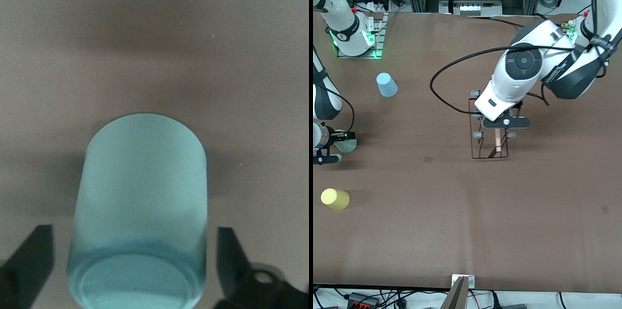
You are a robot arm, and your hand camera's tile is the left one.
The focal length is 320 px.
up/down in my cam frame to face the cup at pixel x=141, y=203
up
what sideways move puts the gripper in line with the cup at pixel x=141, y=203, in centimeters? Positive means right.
0.4
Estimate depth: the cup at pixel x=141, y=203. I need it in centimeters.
12.6
